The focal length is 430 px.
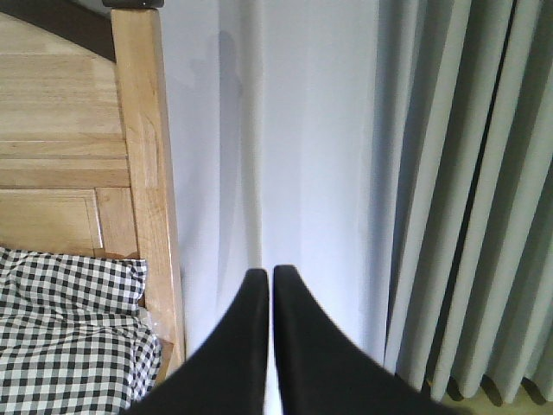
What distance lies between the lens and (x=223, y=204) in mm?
885

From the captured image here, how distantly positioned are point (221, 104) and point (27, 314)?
0.491 meters

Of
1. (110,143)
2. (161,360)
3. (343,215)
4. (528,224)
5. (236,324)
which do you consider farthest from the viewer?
(528,224)

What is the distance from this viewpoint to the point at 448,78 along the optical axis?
0.861 m

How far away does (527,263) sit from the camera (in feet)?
3.529

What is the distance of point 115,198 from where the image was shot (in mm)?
755

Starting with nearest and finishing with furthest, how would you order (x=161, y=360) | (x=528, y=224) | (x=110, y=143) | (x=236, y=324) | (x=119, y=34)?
(x=236, y=324) < (x=119, y=34) < (x=110, y=143) < (x=161, y=360) < (x=528, y=224)

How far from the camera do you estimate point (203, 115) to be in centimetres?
83.7

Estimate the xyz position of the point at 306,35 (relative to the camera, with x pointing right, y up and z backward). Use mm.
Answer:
(70, 275, -779)

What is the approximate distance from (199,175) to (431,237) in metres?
0.577

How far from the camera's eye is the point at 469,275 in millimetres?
1022

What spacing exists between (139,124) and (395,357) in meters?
0.872

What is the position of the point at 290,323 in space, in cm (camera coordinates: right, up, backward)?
(0.5, -2.7, -8.7)

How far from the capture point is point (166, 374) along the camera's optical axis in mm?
790

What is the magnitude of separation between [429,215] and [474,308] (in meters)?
0.294

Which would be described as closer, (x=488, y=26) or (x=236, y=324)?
(x=236, y=324)

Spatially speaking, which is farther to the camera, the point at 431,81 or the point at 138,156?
the point at 431,81

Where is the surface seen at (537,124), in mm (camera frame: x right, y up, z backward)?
(564, 134, -908)

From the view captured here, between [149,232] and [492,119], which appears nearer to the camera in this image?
[149,232]

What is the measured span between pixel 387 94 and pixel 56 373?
75.5 cm

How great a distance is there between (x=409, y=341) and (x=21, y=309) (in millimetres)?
922

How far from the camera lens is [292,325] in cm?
8.6

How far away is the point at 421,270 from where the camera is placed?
3.518 ft
